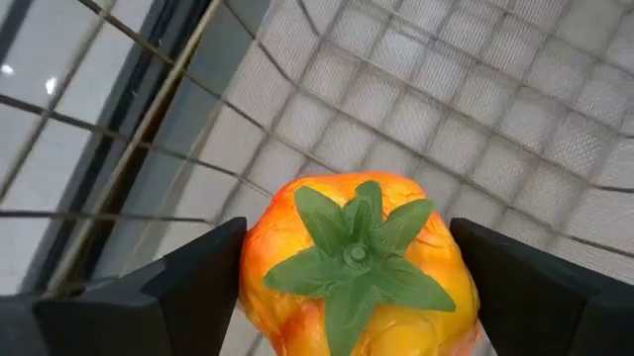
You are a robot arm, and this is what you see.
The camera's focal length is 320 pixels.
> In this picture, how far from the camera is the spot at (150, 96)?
16.5 cm
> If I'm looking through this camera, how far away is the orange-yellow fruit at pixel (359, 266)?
7.6 cm
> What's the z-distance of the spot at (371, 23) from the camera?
16.3 cm
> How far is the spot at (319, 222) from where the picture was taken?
8.0 cm
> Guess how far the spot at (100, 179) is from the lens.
16.4 cm
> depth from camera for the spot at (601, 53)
15.4 cm
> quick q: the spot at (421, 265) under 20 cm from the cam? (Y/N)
Y
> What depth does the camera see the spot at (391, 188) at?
9.2 cm
